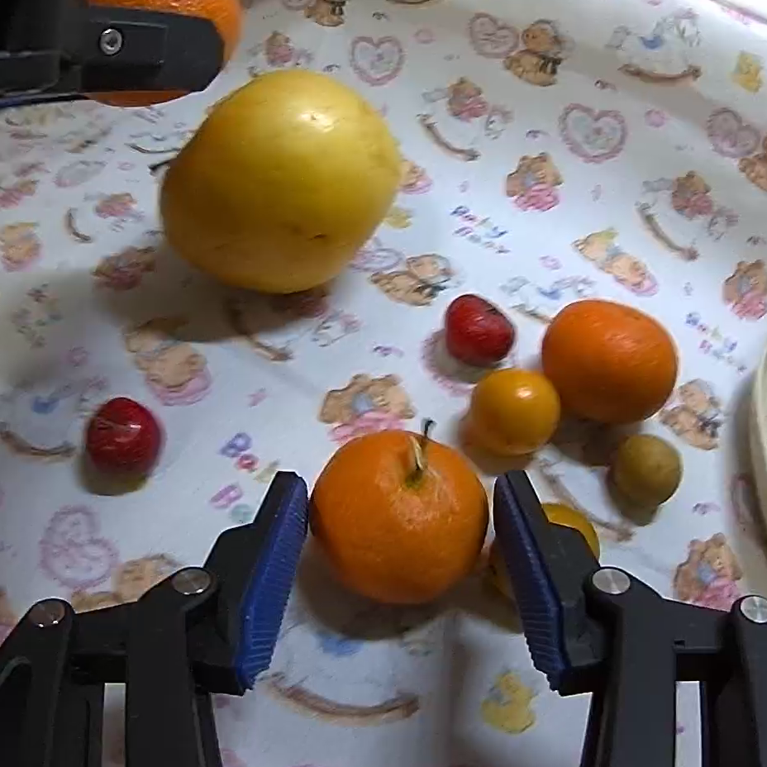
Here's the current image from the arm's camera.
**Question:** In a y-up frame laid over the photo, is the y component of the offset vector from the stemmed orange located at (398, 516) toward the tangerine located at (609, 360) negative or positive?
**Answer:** positive

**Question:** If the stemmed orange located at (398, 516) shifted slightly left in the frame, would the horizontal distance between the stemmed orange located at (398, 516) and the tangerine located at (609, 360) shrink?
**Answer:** no

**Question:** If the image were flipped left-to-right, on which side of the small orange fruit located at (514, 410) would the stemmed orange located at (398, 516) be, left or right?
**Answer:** right

